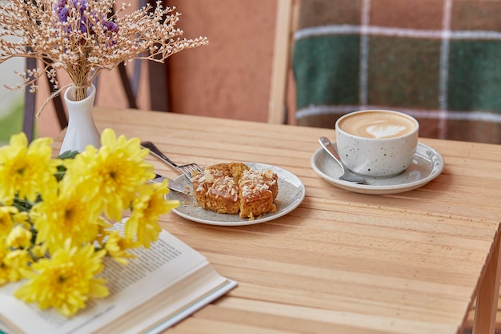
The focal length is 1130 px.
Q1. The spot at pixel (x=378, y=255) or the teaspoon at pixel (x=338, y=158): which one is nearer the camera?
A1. the spot at pixel (x=378, y=255)

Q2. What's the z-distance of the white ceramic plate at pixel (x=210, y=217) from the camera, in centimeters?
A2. 126 cm

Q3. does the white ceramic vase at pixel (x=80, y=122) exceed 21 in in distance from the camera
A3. yep

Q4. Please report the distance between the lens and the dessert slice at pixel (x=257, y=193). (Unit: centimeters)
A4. 124 cm

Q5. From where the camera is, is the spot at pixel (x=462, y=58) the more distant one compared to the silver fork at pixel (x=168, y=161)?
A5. yep

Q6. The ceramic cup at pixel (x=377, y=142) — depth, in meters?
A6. 1.33 m

